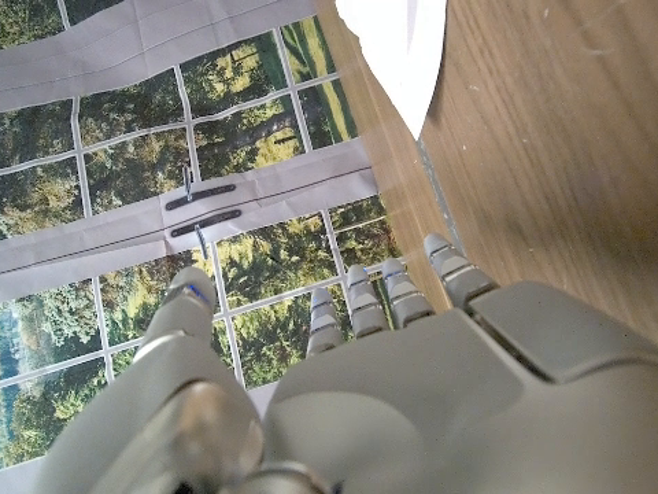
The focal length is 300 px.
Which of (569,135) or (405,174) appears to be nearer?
(569,135)

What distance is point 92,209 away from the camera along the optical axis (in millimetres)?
530

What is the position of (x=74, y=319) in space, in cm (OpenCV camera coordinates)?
(-41.2, 10.8, 49.2)

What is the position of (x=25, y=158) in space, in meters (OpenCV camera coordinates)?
(-0.540, -0.144, 0.547)

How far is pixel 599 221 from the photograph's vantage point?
11.0 centimetres

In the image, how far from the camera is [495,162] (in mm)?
162

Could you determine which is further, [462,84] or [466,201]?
[466,201]

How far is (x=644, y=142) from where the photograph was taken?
0.087 m

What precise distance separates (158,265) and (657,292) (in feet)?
1.864

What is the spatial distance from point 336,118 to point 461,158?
1.290 ft

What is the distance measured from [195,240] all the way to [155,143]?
185mm

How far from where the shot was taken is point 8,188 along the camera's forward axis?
0.534 metres

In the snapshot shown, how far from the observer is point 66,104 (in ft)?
1.887

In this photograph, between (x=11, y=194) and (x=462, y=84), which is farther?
(x=11, y=194)

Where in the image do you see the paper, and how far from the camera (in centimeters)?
[398,50], 21.7 centimeters

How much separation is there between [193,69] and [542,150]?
0.630 metres

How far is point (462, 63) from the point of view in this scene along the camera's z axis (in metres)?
0.163

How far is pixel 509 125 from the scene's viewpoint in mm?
142
